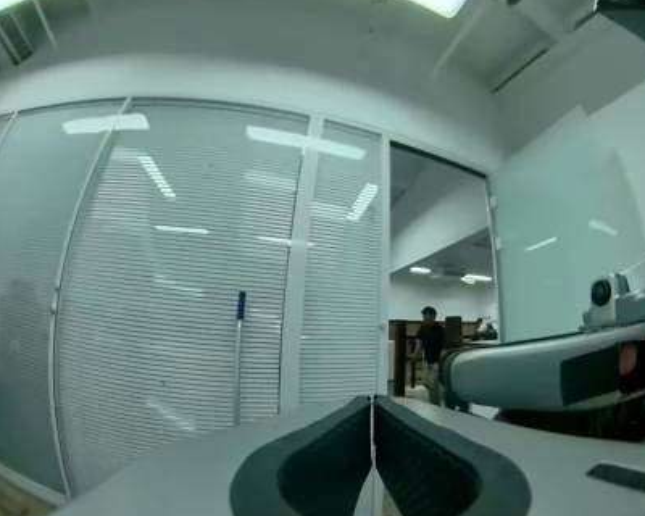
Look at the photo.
Q: Compared to the surface at (252, 337), how much farther from the lens is the surface at (200, 71)?
A: 313mm
Q: How far is the surface at (145, 192) from me, looking through this camera?
A: 1184mm
Q: Need to know the nearer one: the surface at (307, 394) or the surface at (489, 170).
A: The surface at (307, 394)
Q: depth from camera for the surface at (547, 236)
A: 1150mm
